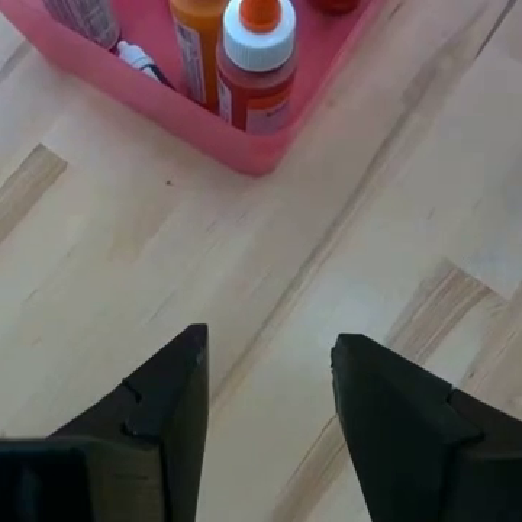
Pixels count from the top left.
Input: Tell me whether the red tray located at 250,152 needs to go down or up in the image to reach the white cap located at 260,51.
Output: Up
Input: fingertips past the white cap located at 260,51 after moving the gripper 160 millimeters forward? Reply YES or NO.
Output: YES
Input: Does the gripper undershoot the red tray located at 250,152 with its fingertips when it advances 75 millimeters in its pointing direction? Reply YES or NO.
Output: YES
